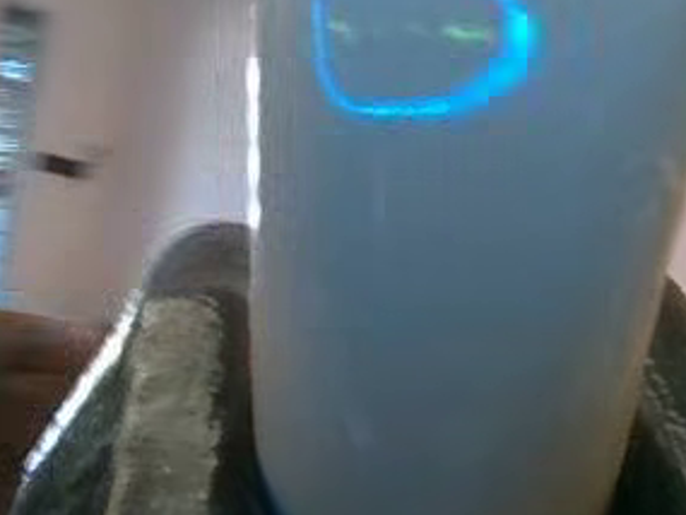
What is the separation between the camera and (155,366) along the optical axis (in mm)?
59

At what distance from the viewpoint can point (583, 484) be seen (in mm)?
60

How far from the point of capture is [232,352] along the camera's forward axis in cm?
6.1

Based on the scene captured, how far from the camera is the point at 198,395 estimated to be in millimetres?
58
